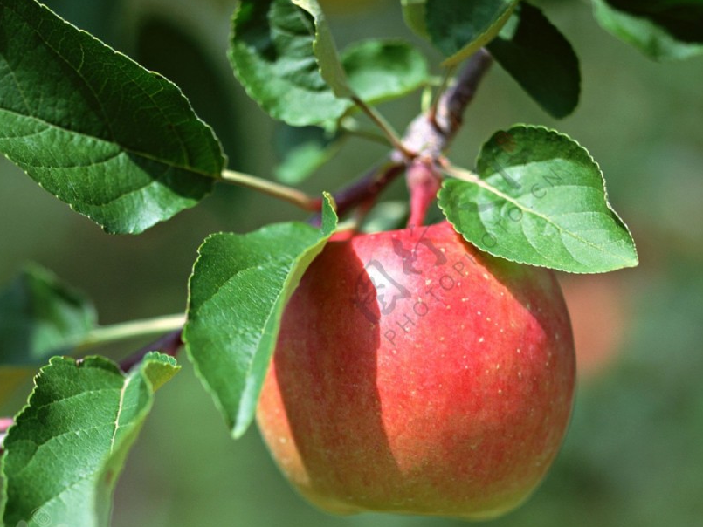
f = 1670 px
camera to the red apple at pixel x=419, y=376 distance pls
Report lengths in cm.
37.3 cm
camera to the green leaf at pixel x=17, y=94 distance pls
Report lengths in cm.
37.4 cm
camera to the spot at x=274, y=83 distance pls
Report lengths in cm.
40.4 cm
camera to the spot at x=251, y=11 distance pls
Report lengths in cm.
39.9 cm
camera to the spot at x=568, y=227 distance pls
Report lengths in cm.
36.3 cm
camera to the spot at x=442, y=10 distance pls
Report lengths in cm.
40.0 cm
